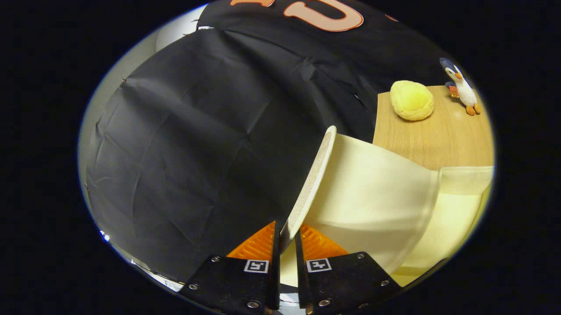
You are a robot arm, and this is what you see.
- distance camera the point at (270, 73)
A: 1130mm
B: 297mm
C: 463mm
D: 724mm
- D
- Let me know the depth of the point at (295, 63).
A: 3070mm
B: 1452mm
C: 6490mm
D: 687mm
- D
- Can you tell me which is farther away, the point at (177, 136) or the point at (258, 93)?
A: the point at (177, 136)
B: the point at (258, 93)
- B
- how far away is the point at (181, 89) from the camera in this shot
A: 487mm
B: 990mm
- A
